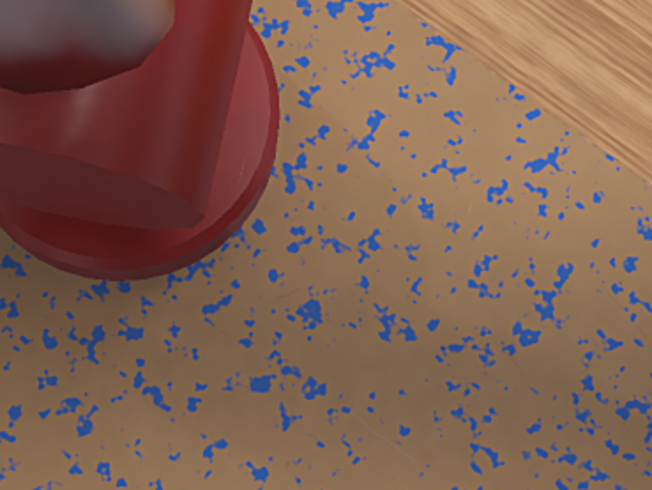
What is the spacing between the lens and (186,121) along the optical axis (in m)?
0.41

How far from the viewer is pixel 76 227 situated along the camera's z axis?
52.1 cm

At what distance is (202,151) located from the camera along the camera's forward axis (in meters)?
0.42

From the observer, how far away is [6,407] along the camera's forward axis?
541 millimetres

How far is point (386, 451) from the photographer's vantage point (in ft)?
1.79

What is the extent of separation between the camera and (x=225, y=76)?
43.5 cm

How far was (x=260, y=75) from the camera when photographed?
1.762 feet

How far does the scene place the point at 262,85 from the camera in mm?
536

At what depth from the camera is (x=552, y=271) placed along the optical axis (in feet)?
1.85
